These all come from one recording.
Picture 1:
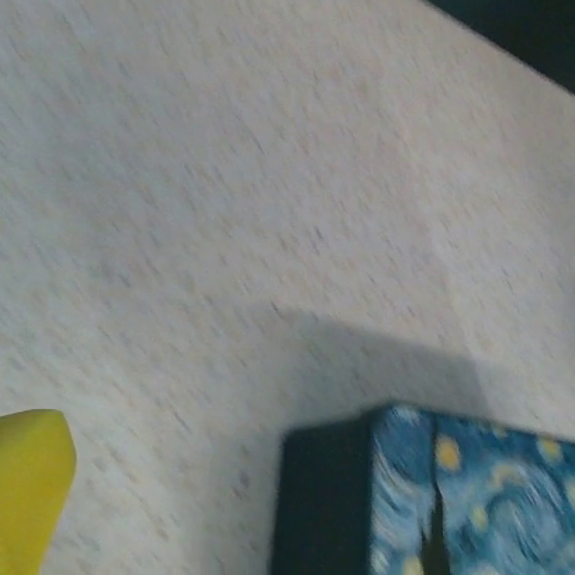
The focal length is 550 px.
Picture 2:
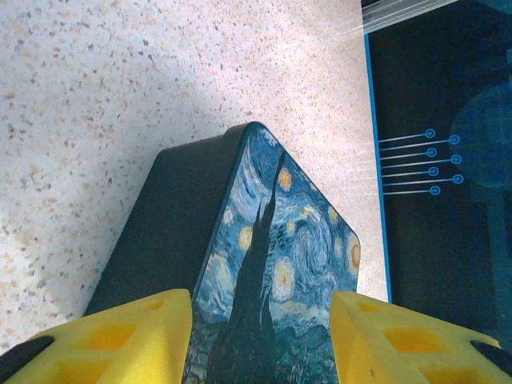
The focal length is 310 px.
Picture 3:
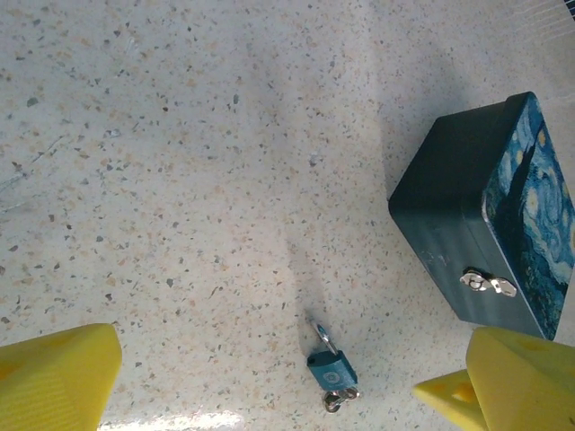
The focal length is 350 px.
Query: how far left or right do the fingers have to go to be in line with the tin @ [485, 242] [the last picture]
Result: right: 13.0 cm
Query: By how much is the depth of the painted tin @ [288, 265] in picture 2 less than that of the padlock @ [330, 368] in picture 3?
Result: 4.1 cm
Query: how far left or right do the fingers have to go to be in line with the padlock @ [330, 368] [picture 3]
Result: right: 2.4 cm
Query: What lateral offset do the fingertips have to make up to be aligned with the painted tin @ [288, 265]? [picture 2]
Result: right: 1.6 cm
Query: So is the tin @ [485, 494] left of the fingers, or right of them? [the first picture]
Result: right
